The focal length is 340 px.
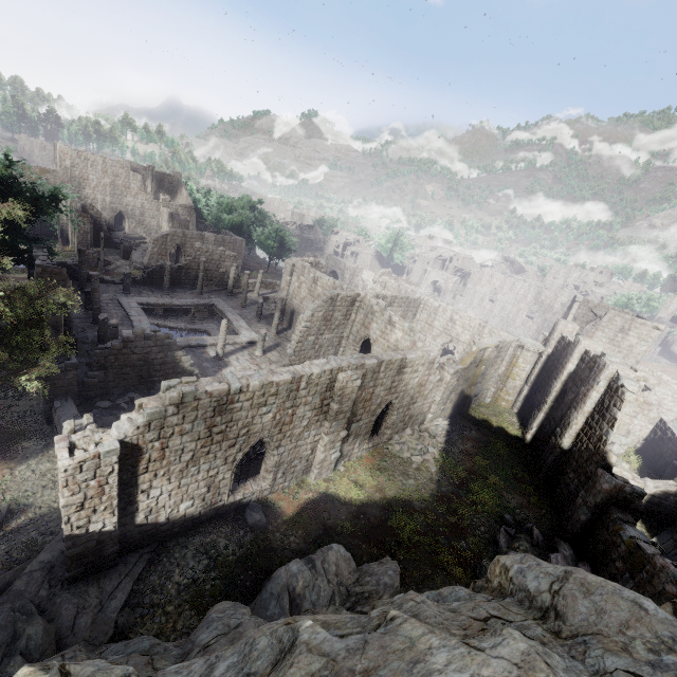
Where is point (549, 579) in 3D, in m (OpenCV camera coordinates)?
(3.71, 4.23, 5.95)

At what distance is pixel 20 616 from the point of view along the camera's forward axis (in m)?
9.30

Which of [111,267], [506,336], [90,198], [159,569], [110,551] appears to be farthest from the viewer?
[90,198]

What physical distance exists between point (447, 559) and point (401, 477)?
476 cm

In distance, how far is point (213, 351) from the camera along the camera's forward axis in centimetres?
2678

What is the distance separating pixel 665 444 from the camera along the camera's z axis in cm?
2527

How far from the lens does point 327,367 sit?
1450 cm

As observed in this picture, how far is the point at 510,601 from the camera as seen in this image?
5711 millimetres

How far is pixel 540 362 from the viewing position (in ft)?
91.7

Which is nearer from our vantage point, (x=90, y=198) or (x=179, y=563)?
(x=179, y=563)

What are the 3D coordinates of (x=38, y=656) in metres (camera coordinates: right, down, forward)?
(-7.61, 8.06, 8.59)

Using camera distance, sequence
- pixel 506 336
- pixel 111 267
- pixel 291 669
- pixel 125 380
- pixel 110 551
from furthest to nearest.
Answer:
pixel 111 267
pixel 506 336
pixel 125 380
pixel 110 551
pixel 291 669

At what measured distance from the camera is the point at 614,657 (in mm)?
4324

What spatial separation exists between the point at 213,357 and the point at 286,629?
2330 cm

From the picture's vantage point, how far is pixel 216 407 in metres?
11.5

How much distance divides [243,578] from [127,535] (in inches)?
169

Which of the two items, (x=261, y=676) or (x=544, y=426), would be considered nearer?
(x=261, y=676)

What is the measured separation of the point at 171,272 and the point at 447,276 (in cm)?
5860

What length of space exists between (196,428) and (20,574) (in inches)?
262

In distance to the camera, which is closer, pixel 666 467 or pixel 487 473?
pixel 487 473

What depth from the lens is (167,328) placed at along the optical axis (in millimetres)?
28859

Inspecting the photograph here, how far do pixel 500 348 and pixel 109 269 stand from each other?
45.6 m

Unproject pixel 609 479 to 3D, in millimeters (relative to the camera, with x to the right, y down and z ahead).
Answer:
(12268, 6385, 15305)
